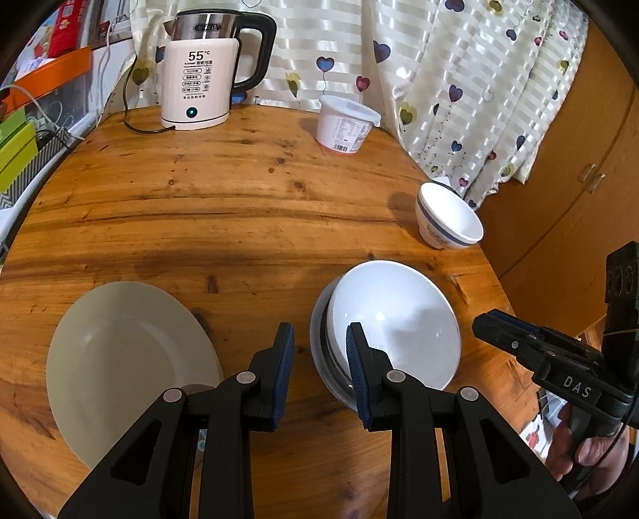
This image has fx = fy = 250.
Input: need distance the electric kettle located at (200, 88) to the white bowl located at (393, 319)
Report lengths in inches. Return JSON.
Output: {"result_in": 17.6}
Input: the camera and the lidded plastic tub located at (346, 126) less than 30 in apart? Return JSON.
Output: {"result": true}
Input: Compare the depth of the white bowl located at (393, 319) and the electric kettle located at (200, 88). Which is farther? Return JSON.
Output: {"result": "electric kettle"}
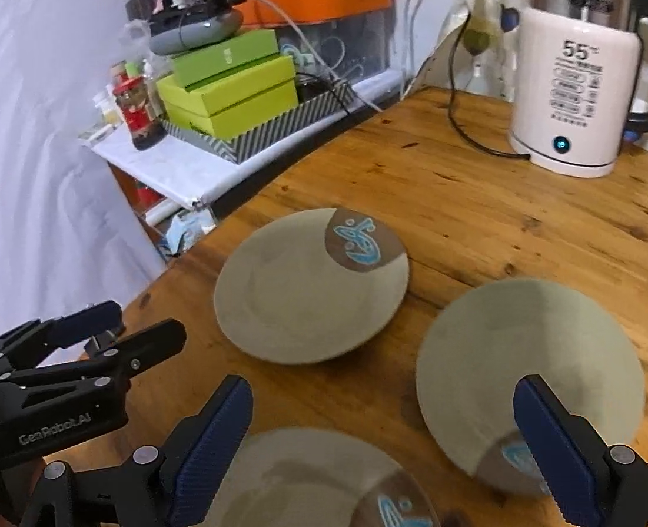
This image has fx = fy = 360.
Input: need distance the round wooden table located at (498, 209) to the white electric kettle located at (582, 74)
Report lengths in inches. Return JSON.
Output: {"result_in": 6.7}
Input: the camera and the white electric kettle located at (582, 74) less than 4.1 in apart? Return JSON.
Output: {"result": false}
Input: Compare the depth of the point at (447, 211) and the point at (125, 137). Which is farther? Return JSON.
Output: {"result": "point at (125, 137)"}
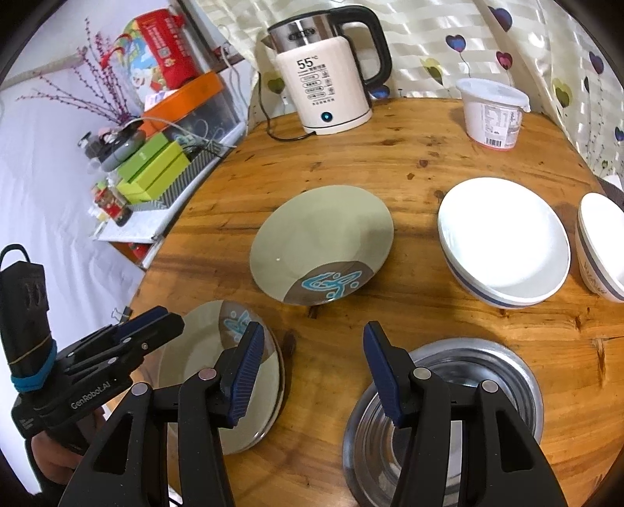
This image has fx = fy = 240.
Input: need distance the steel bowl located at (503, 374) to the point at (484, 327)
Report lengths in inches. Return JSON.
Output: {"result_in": 2.2}
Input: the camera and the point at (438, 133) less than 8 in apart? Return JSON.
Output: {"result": false}
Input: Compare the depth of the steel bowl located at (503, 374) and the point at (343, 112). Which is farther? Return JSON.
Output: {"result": "point at (343, 112)"}
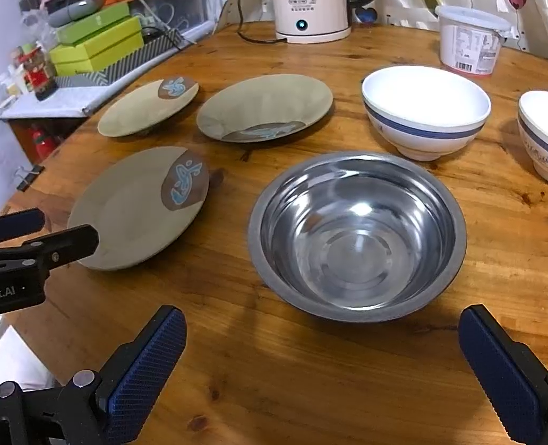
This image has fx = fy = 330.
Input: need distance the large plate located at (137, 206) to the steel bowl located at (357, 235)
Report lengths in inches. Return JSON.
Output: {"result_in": 7.8}
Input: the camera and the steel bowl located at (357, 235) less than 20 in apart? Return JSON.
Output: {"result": true}
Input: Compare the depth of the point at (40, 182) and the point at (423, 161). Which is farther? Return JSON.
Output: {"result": "point at (40, 182)"}
